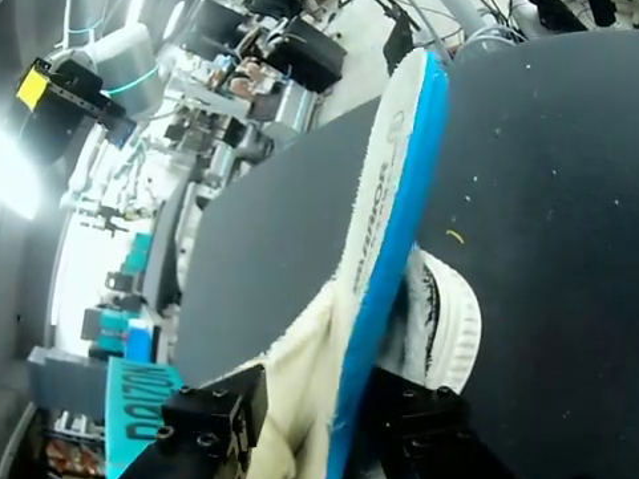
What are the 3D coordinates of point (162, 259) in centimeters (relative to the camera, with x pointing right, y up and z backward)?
(-72.0, -7.7, -115.1)

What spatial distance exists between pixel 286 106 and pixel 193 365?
1.838 m

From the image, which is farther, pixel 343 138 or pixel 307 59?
pixel 307 59

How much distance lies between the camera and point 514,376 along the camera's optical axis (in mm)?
97

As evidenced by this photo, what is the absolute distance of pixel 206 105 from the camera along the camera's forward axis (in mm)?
1892

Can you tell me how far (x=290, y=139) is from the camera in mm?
1999

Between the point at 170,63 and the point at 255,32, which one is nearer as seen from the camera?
the point at 170,63

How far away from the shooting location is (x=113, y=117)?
199 millimetres

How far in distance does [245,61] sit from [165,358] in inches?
85.03

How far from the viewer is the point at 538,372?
0.290ft

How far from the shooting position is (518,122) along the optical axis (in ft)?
0.425

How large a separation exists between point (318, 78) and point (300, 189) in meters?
2.053

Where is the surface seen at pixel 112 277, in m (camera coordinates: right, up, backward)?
(-3.361, -0.530, -3.636)

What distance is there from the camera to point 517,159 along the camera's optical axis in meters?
0.127

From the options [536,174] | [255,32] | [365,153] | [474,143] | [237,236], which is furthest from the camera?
[255,32]

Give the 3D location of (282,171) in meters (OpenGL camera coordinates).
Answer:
(-0.047, 0.088, -0.355)

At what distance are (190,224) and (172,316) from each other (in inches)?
17.52

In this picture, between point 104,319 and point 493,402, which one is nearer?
point 493,402

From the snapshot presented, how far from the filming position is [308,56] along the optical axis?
176.8cm

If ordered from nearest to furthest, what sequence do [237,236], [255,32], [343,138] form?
1. [343,138]
2. [237,236]
3. [255,32]

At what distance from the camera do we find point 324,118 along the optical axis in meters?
1.897

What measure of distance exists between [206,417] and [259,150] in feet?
7.804

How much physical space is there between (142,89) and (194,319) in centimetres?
42.8
